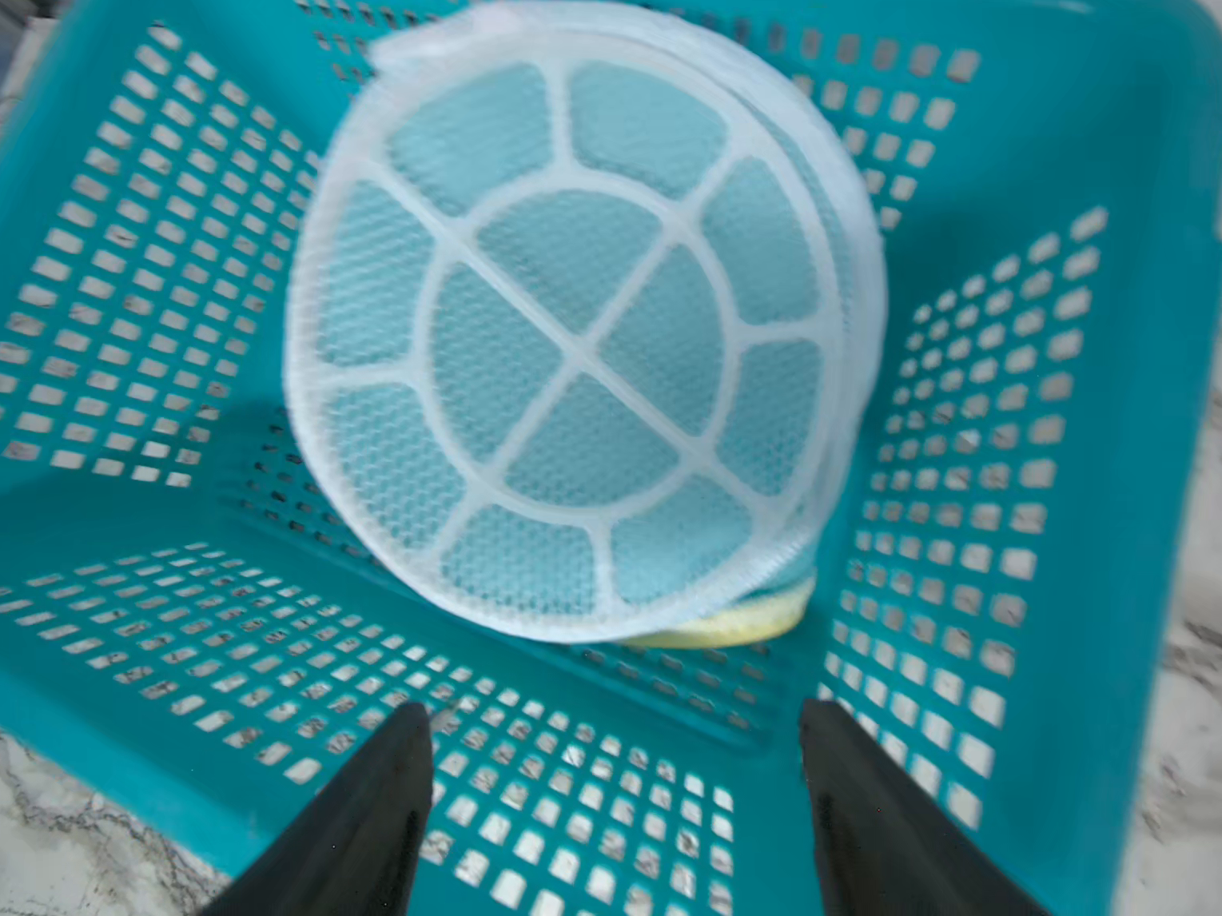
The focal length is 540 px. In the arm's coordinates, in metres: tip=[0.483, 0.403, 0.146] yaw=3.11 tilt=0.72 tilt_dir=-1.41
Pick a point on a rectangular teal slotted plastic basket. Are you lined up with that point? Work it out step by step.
Rectangular teal slotted plastic basket: at (81, 530)
Spot straight below the gripper: (656, 649)
Offset right in the image ≈ -0.212 m
Offset up in the image ≈ 0.040 m
Image right, in the arm's axes = (cos(yaw), sin(yaw)) = (cos(3.11), sin(3.11)) = (-1.000, 0.032)
Image up, in the arm's axes = (-sin(yaw), cos(yaw)) = (-0.032, -1.000)
Move = offset right × image right + offset up × image up = -0.212 × (-1.000, 0.032) + 0.040 × (-0.032, -1.000) = (0.211, -0.047) m
New position = tip + move = (0.483, 0.403) + (0.211, -0.047) = (0.694, 0.356) m
Distance to move = √(0.211² + (-0.047)²) = 0.216 m
Lined up (within 0.02 m)? 0.216 ≥ 0.02, so no
